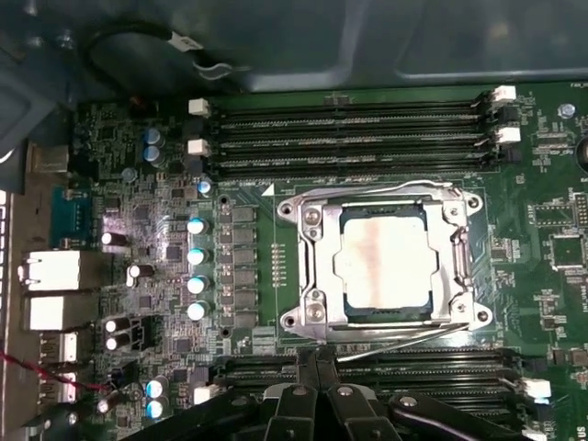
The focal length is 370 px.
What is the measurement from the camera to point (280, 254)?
0.607ft

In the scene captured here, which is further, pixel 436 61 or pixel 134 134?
pixel 134 134

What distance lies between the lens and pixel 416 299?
0.173 meters

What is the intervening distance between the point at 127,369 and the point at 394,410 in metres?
0.130

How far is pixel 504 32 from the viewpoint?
152mm

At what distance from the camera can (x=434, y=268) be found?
0.176m

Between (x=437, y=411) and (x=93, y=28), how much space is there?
178 mm

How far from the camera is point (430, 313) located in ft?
0.573

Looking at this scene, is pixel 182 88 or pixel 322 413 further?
pixel 182 88

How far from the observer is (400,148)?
7.31 inches

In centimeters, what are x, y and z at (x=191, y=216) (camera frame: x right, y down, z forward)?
(-5.2, -0.5, 18.8)

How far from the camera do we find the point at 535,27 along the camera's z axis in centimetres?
14.9

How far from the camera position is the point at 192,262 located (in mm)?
178

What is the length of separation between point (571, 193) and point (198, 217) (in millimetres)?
190

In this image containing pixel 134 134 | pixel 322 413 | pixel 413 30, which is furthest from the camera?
pixel 134 134

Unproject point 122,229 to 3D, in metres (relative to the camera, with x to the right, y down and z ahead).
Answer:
(-0.089, 0.002, 0.189)

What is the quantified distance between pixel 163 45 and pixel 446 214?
0.150 meters

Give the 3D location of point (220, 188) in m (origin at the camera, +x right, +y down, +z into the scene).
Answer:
(-0.038, -0.019, 0.189)

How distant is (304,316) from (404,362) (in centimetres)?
5.3

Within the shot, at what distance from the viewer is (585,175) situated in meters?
0.185

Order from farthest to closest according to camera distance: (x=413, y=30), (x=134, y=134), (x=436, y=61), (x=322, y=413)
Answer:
(x=134, y=134) > (x=436, y=61) > (x=413, y=30) > (x=322, y=413)

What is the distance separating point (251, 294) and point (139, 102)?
11.1 cm

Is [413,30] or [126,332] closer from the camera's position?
[413,30]
